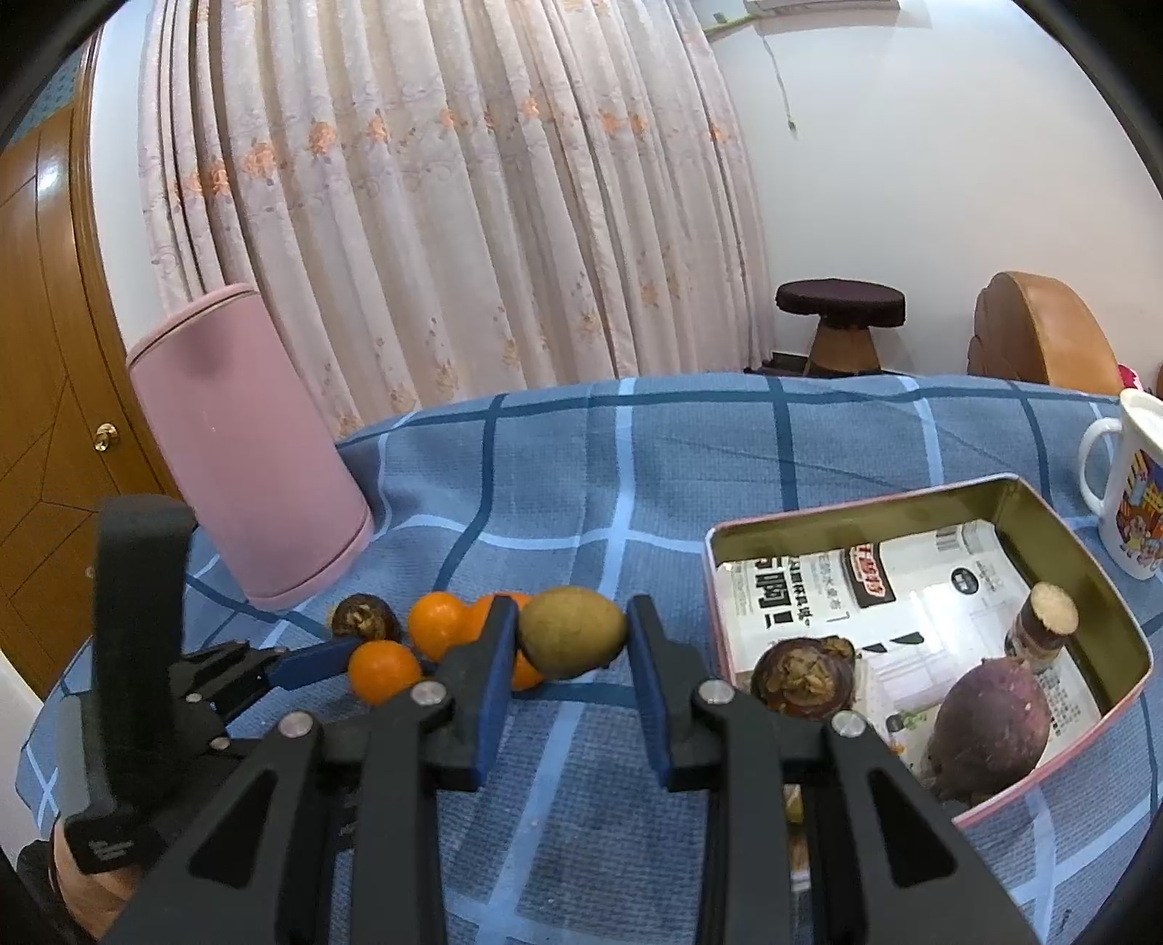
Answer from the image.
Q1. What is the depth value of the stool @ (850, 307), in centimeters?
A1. 143.2 cm

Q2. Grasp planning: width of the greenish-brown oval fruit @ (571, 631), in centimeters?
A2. 2.8 cm

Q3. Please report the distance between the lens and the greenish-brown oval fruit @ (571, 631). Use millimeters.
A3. 108 mm

